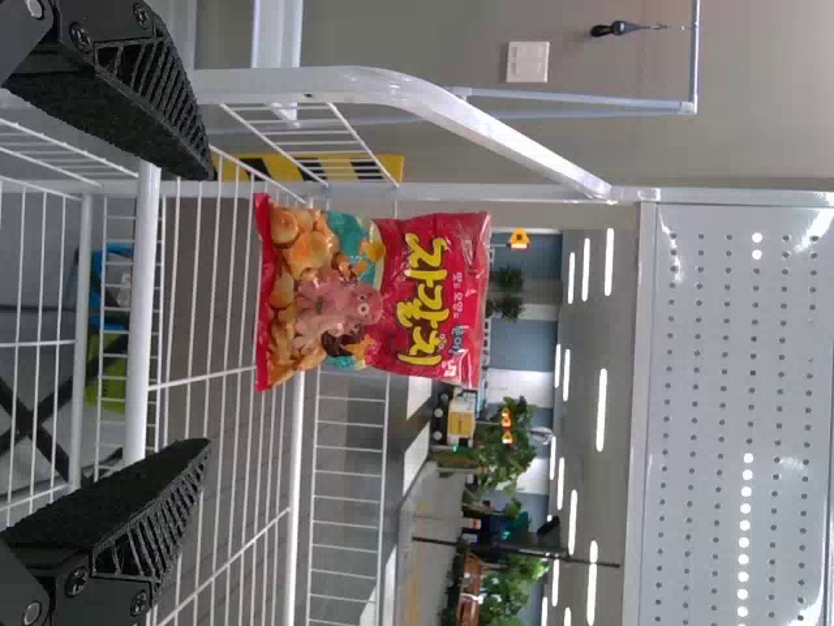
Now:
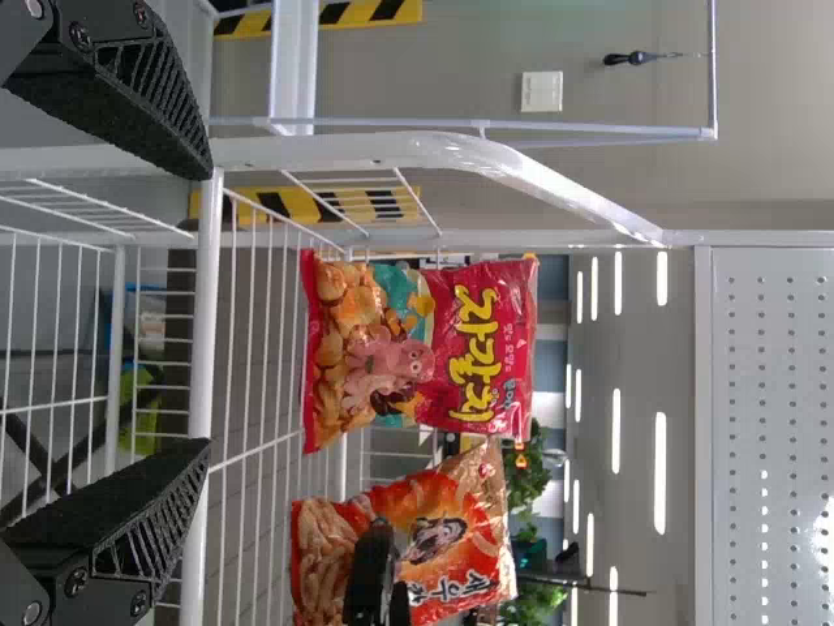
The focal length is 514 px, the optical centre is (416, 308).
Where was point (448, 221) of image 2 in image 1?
hidden
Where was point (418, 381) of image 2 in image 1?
[367, 323]
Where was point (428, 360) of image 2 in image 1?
[376, 303]
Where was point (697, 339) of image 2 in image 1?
[639, 292]
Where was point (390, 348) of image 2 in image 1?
[339, 291]
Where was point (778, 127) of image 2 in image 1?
[760, 104]
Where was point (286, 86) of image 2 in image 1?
[269, 49]
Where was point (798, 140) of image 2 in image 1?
[778, 117]
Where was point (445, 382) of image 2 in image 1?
[392, 325]
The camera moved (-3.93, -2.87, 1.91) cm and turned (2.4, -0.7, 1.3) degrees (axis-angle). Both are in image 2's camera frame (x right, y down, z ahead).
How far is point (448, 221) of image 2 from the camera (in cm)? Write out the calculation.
Same point in image 1: hidden, so can't triangulate
Estimated depth ≈ 165.8 cm
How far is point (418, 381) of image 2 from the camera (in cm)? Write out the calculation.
Same point in image 1: (367, 323)
Lens distortion: small
Without the rotation = (367, 323) rotated by (-2.4, 0.7, -1.3) degrees = (374, 346)
Parallax in x = 374 − 418 = -44 px
Pixels from centre = 374 − 416 = -42 px
Depth = (focal length × move right − pixels from centre × move ahead) / parallax = (514 × (-3.93) − (-42) × 1.91) / (-44) = (-2020.02 − (-80.22)) / (-44) = -1939.8 / (-44) = 44.1 cm
